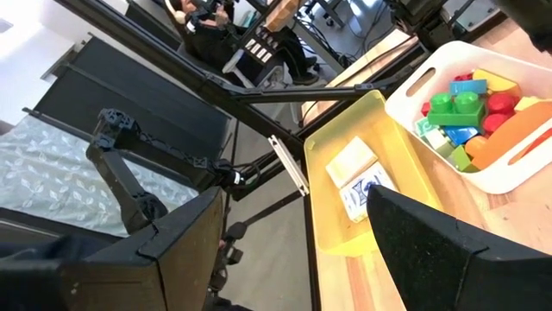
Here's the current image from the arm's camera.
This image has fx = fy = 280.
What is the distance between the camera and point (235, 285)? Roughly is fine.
Roughly 2.06 metres from the viewpoint.

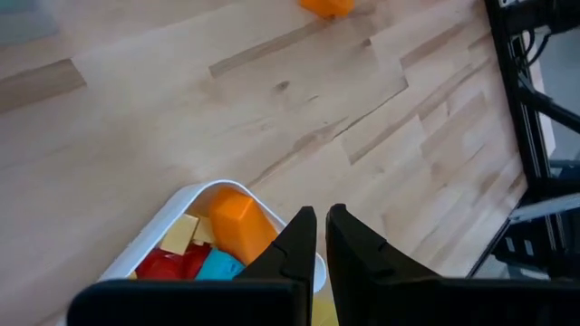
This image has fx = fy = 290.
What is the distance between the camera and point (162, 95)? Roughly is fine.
Roughly 0.26 metres from the viewpoint.

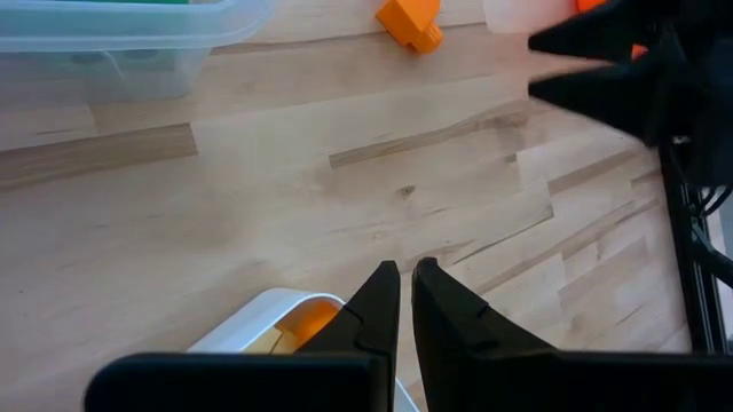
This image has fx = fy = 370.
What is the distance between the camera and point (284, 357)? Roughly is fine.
Roughly 0.04 metres from the viewpoint.

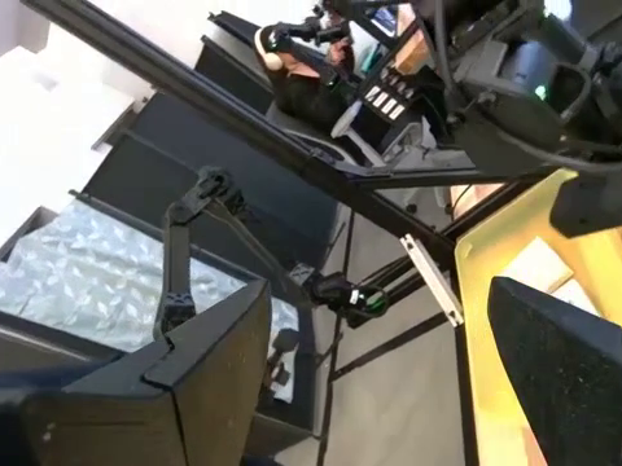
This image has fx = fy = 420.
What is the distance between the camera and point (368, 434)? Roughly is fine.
Roughly 1.99 metres from the viewpoint.

